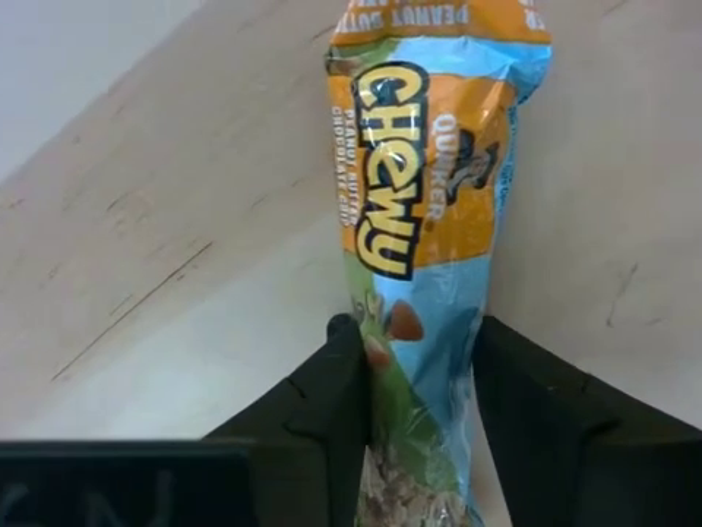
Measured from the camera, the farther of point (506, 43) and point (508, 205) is point (508, 205).
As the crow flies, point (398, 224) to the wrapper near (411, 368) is 2.6 cm.
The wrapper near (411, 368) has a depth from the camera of 8.6 cm.
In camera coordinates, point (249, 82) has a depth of 9.0 cm.
